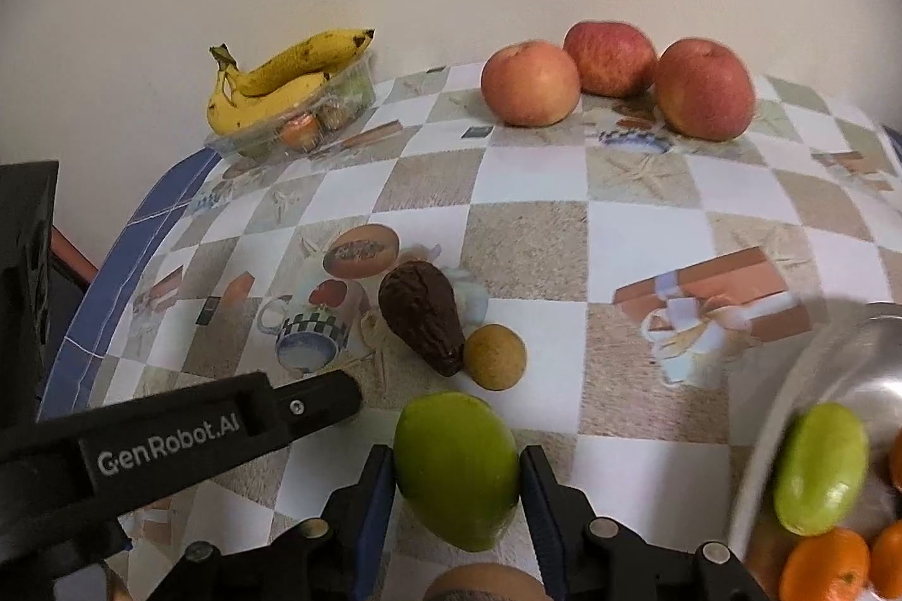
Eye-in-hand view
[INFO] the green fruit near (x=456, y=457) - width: 3.6 centimeters.
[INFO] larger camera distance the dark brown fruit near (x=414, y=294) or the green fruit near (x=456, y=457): The dark brown fruit.
